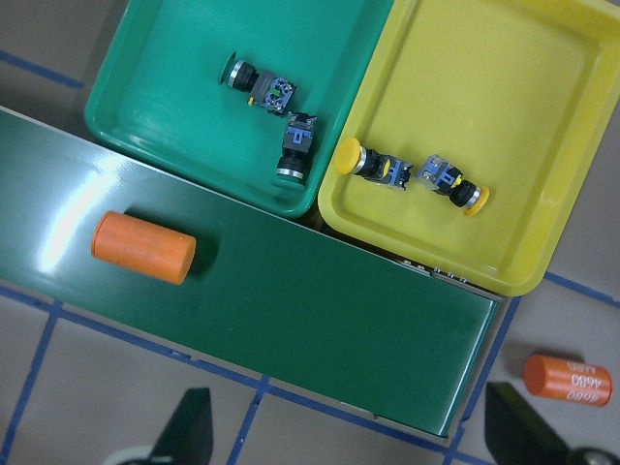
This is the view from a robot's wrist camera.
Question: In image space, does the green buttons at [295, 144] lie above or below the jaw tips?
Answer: above

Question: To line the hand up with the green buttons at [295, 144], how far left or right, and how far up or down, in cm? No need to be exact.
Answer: 3 cm left and 11 cm up

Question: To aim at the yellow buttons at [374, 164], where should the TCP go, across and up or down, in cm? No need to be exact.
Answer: 5 cm right and 9 cm up

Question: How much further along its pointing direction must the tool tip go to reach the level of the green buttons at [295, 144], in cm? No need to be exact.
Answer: 32 cm

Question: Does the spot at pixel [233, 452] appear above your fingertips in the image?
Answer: no

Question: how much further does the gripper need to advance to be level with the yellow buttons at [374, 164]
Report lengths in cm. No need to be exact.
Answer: 31 cm

